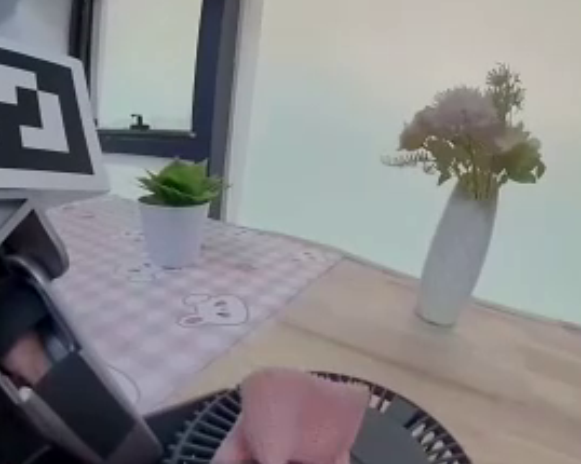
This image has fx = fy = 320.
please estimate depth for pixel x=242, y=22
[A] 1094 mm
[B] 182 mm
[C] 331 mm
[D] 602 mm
[A] 1094 mm
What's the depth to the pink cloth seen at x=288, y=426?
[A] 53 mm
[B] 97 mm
[B] 97 mm
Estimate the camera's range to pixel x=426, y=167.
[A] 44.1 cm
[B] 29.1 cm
[A] 44.1 cm
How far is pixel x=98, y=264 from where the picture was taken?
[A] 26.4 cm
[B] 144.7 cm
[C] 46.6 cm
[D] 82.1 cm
[C] 46.6 cm
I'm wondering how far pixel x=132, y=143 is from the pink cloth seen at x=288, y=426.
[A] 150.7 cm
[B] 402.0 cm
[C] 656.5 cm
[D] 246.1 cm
[A] 150.7 cm
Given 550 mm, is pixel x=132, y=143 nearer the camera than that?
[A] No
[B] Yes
[A] No
